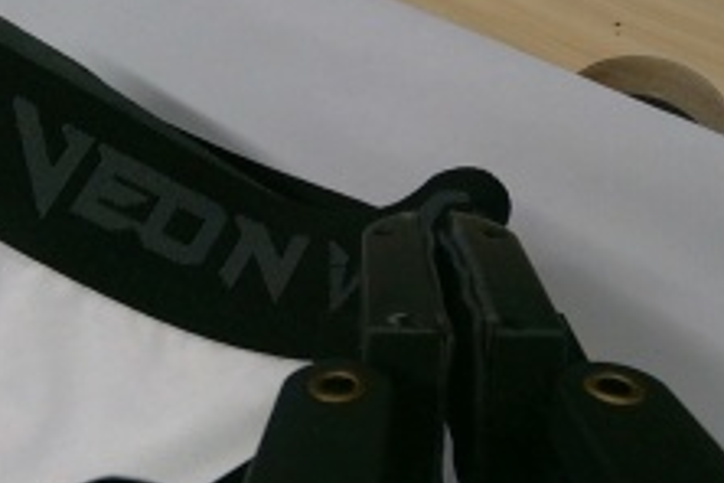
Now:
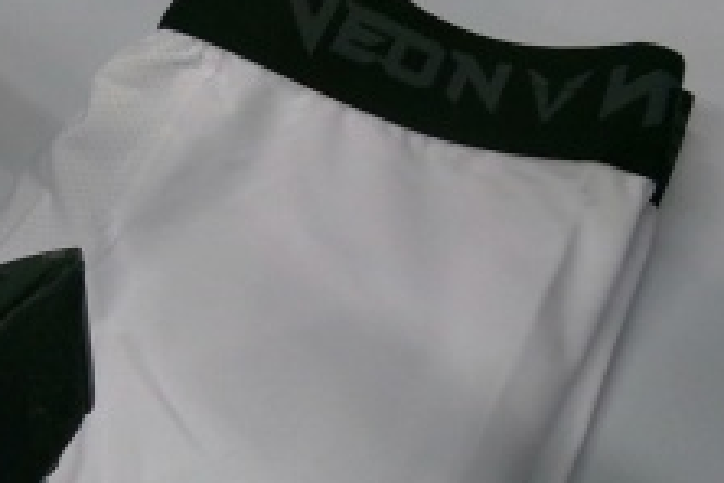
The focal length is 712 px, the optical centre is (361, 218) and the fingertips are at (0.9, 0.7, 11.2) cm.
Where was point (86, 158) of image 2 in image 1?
out of view
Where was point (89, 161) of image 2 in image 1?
out of view
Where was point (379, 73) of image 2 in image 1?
[134, 244]
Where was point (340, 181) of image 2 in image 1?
[70, 388]
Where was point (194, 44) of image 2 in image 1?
out of view
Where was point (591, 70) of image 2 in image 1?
[400, 234]
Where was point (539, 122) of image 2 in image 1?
[328, 312]
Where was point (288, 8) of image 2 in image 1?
[19, 152]
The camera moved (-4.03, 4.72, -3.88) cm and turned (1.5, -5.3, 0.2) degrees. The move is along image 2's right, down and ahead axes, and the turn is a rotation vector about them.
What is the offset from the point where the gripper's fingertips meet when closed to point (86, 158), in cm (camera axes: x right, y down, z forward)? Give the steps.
In image 1: out of view, so can't triangulate
Depth by eye ≈ 21.4 cm
Right of the camera = (x − centre x) × depth / focal length = (86 − 361) × 21.4 / 712 = -8.3 cm
Down from the camera = (y − centre y) × depth / focal length = (158 − 218) × 21.4 / 712 = -1.8 cm
From the fingertips = (right, down, depth) − fingertips = (-8.3, -1.8, 21.4) − (0.9, 0.7, 11.2) = (-9.2, -2.5, 10.2) cm
Between the fingers? no
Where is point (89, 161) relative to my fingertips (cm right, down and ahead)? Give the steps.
In image 1: out of view, so can't triangulate
Depth by eye ≈ 21.4 cm
Right of the camera = (x − centre x) × depth / focal length = (89 − 361) × 21.4 / 712 = -8.2 cm
Down from the camera = (y − centre y) × depth / focal length = (161 − 218) × 21.4 / 712 = -1.7 cm
From the fingertips = (right, down, depth) − fingertips = (-8.2, -1.7, 21.4) − (0.9, 0.7, 11.2) = (-9.1, -2.4, 10.2) cm
Between the fingers? no
